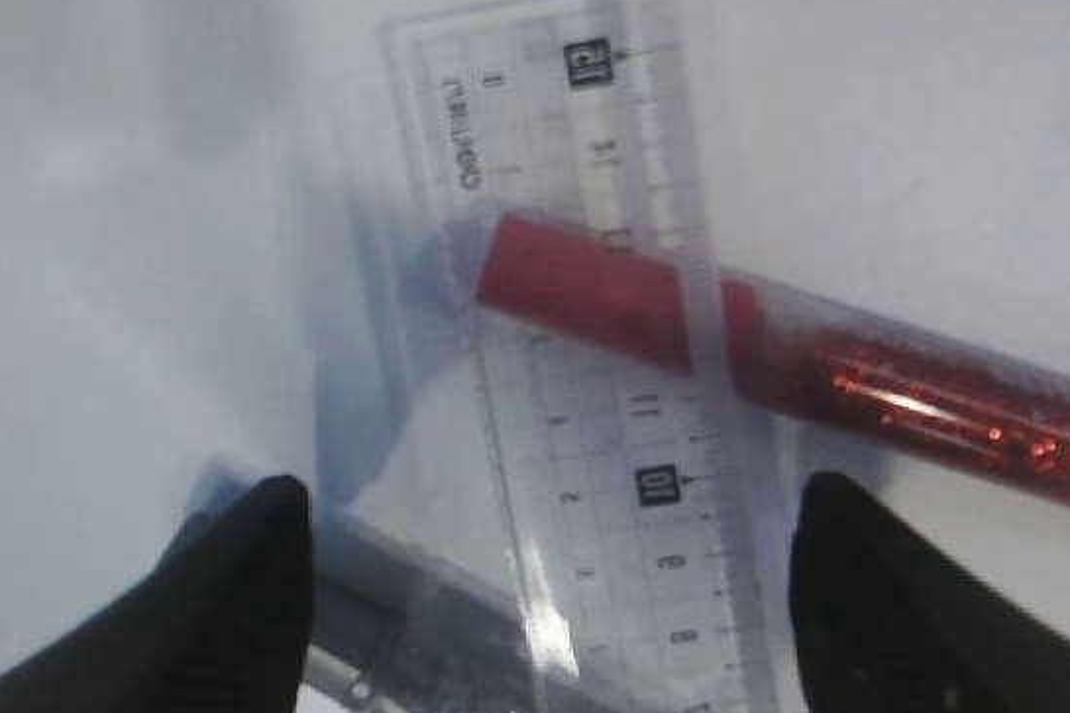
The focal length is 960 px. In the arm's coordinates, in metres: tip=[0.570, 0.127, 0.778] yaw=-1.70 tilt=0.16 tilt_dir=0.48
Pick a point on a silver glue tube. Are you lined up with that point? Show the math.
Silver glue tube: pixel (436, 682)
Spot straight below the gripper: (554, 519)
Gap right in the image ≈ -0.015 m
Gap up in the image ≈ -0.022 m
Image right, in the arm's axes = (cos(yaw), sin(yaw)) = (cos(-1.70), sin(-1.70)) = (-0.129, -0.992)
Image up, in the arm's axes = (-sin(yaw), cos(yaw)) = (0.992, -0.129)
Move = gap right * image right + gap up * image up = -0.015 * (-0.129, -0.992) + (-0.022) * (0.992, -0.129) = (-0.020, 0.018) m
Target = tip + move = (0.570, 0.127) + (-0.020, 0.018) = (0.550, 0.145) m
Length of the move = sqrt((-0.020)^2 + 0.018^2) = 0.027 m
Lined up (within 0.02 m)? 0.027 >= 0.02, so no
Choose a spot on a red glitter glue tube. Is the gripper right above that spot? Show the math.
Red glitter glue tube: pixel (847, 380)
Spot straight below the gripper: (554, 519)
Gap right in the image ≈ 0.035 m
Gap up in the image ≈ 0.021 m
Image right, in the arm's axes = (cos(yaw), sin(yaw)) = (cos(-1.70), sin(-1.70)) = (-0.129, -0.992)
Image up, in the arm's axes = (-sin(yaw), cos(yaw)) = (0.992, -0.129)
Move = gap right * image right + gap up * image up = 0.035 * (-0.129, -0.992) + 0.021 * (0.992, -0.129) = (0.016, -0.037) m
Target = tip + move = (0.570, 0.127) + (0.016, -0.037) = (0.586, 0.090) m
Length of the move = sqrt(0.016^2 + (-0.037)^2) = 0.040 m
Lined up (within 0.02 m)? 0.040 >= 0.02, so no
